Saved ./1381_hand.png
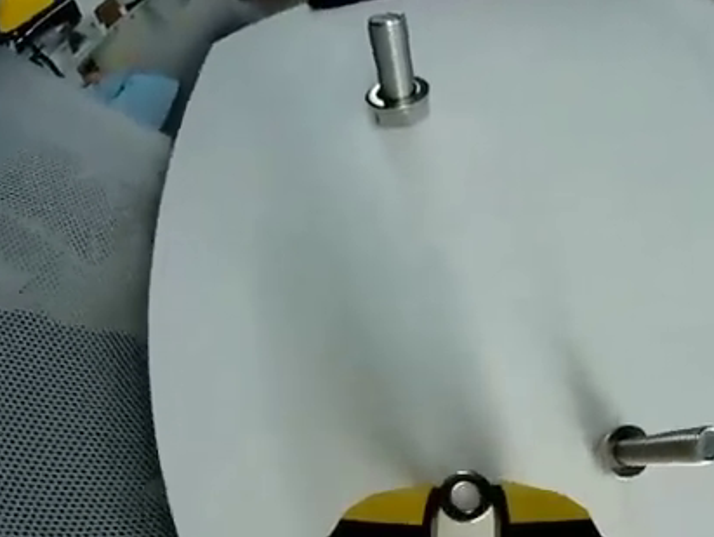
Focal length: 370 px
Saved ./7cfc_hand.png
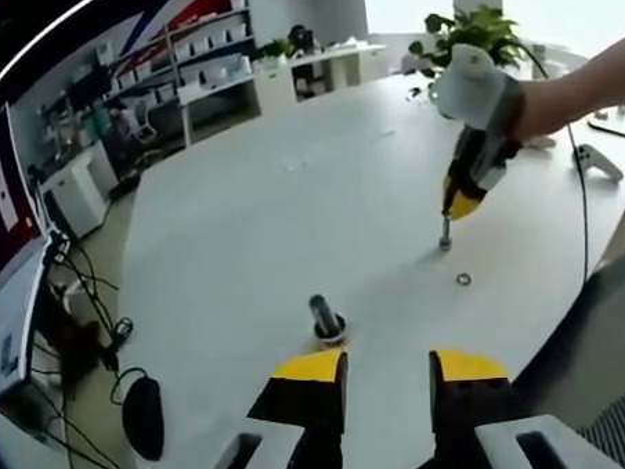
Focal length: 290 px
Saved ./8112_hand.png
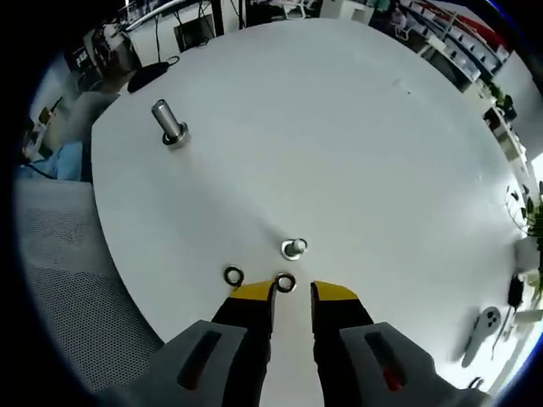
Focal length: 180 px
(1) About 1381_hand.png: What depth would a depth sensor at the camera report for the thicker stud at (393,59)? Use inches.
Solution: 6.6 in
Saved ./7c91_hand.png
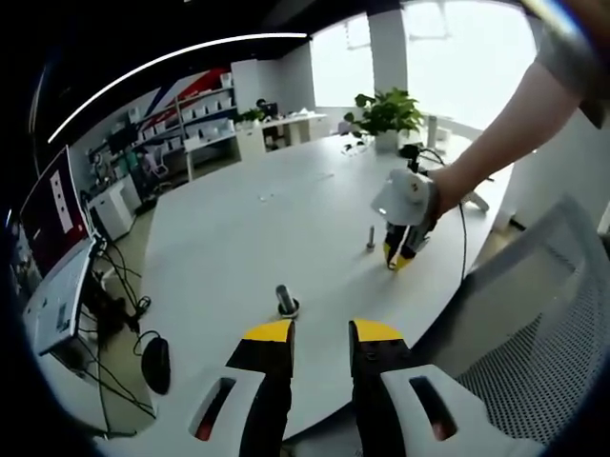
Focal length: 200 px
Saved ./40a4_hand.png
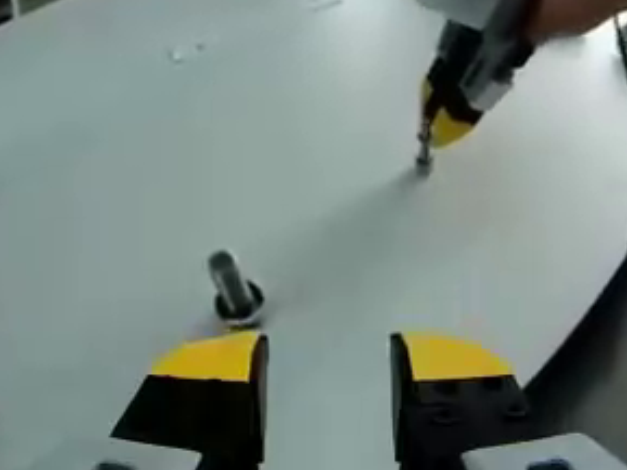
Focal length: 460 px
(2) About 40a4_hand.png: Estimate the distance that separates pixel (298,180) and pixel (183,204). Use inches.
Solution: 4.3 in
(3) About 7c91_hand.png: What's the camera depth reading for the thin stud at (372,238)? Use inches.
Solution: 15.7 in
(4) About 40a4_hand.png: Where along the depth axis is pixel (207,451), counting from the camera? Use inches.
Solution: 2.9 in
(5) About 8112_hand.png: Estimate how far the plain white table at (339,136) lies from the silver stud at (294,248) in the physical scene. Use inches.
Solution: 5.7 in
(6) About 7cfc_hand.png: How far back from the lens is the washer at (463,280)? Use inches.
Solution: 12.8 in
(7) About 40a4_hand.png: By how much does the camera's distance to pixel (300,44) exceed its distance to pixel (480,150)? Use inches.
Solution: 6.7 in
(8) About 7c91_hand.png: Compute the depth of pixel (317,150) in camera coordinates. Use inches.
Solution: 41.9 in
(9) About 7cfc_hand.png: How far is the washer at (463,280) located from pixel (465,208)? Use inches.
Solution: 3.6 in
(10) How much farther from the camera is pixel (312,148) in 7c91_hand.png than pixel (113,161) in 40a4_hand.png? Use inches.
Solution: 26.3 in
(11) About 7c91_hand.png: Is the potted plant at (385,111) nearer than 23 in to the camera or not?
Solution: No
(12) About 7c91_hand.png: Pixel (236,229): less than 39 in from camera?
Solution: Yes
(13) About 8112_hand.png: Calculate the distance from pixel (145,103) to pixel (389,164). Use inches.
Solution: 16.2 in
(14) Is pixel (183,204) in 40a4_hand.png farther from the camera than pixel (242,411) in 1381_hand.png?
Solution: Yes
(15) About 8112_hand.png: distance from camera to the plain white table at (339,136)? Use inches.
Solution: 8.0 in
